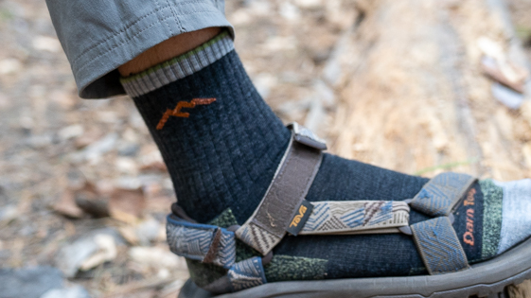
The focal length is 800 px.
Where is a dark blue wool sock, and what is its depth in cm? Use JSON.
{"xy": [248, 157], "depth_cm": 55.2}
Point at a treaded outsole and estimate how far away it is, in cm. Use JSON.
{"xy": [344, 289], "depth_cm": 53.5}
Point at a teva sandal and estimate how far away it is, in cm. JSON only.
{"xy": [391, 216], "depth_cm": 54.2}
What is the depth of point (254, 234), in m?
0.544
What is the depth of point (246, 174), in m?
0.551
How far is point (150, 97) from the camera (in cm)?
51.9
